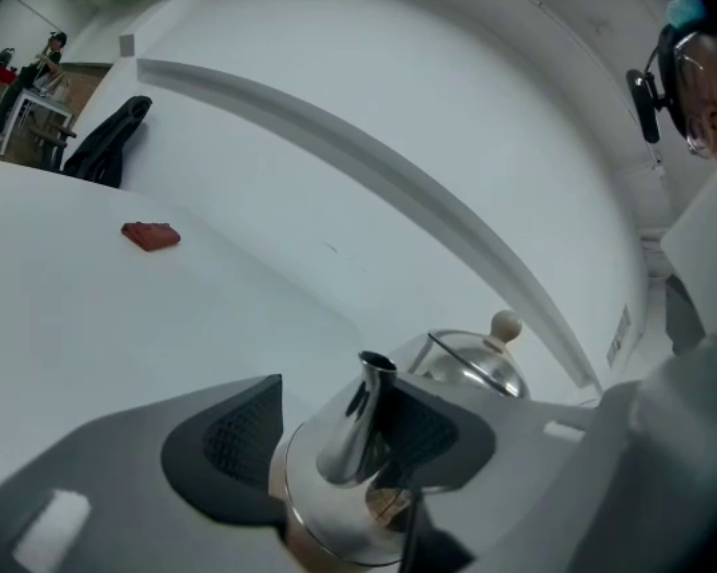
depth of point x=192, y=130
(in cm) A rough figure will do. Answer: 72 centimeters
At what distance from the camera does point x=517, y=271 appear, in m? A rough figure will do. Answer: 0.96 meters
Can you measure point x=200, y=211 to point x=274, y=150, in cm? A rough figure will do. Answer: 48 centimeters
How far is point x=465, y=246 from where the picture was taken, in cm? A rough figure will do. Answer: 97 centimeters
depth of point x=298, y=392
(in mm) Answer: 280 millimeters
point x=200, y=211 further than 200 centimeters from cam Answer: nope
